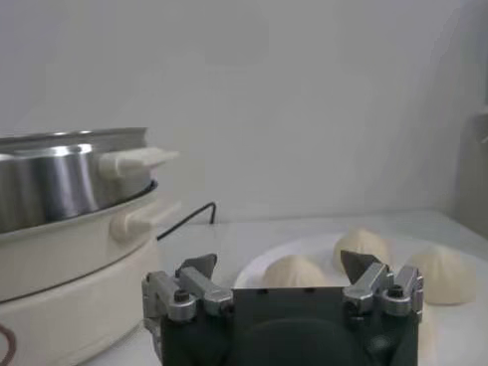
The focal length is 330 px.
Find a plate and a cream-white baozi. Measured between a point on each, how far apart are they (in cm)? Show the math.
Plate: at (486, 329), depth ≈ 31.5 cm
Cream-white baozi: at (446, 271), depth ≈ 37.8 cm
Offset in the image plane ≈ 4.2 cm
Depth offset = 37.8 − 31.5 = 6.3 cm
Total distance = √(offset in the image plane² + depth offset²) = √(4.2² + 6.3²) = 7.6 cm
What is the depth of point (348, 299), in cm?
14.9
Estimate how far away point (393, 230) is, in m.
0.620
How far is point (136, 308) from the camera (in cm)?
34.6
